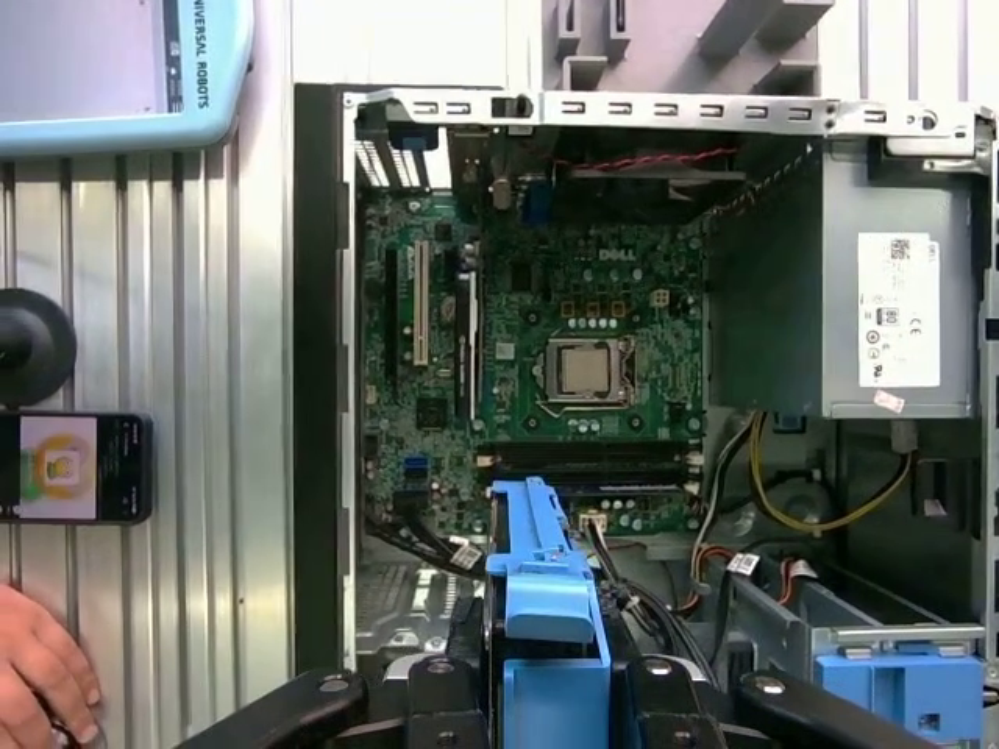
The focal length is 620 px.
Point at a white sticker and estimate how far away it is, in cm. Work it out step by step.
Location: (896, 264)
Endpoints: (899, 234), (899, 386)
Size in pixels = 386 - 234 = 152 px
Actual size ~ 7.6 cm
Depth = focal length * actual size / size in pixels = 620 * 7.6 / 152 = 31.0 cm
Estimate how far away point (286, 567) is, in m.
0.446
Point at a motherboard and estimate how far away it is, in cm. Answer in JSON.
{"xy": [533, 350], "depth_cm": 44.0}
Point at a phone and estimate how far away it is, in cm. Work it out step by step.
Location: (74, 468)
Endpoints: (76, 412), (76, 523)
Size in pixels = 523 - 412 = 111 px
Actual size ~ 7.8 cm
Depth = focal length * actual size / size in pixels = 620 * 7.8 / 111 = 43.6 cm
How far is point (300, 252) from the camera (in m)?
0.278
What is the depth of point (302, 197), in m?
0.278
